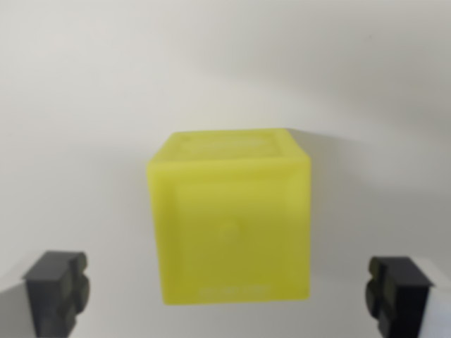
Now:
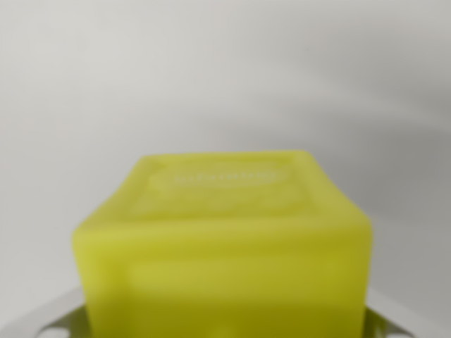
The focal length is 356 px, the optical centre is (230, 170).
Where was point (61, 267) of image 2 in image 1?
out of view
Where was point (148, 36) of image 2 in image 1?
[77, 18]
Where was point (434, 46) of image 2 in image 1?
out of view
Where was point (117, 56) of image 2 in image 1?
[23, 55]
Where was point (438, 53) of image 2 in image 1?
out of view
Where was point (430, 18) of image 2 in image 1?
out of view
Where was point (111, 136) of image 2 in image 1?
[24, 193]
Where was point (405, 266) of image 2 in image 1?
out of view
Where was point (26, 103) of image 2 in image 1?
out of view
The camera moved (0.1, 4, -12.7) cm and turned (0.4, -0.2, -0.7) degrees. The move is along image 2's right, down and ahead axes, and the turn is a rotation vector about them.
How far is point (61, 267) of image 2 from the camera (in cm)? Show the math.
Same point in image 1: out of view, so can't triangulate
Depth ≈ 34.0 cm
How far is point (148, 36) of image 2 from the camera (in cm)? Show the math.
Same point in image 1: (77, 18)
Lens distortion: small
With the camera's turn undone = (77, 18) rotated by (-0.4, 0.2, 0.7) degrees = (81, 19)
Disparity in x = 81 − 148 = -67 px
Pixels from centre = 81 − 230 = -149 px
Depth = (focal length × move right − pixels from centre × move ahead) / disparity = (356 × 0.1 − (-149) × (-12.7)) / (-67) = (35.6 − 1892.3) / (-67) = -1856.7 / (-67) = 27.7 cm
